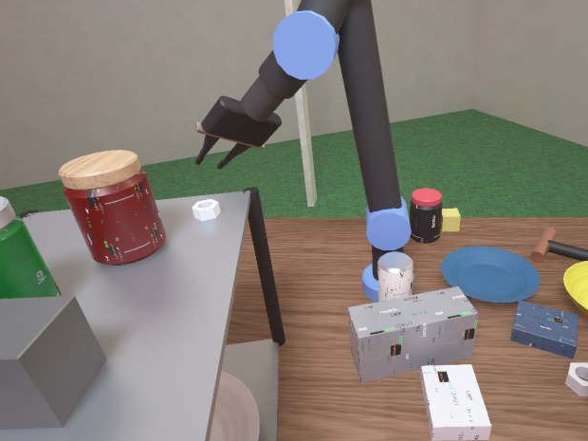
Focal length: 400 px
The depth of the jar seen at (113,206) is 37 cm.
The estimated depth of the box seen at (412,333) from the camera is 53 cm.
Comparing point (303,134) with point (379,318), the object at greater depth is point (303,134).
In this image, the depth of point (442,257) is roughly 80 cm.
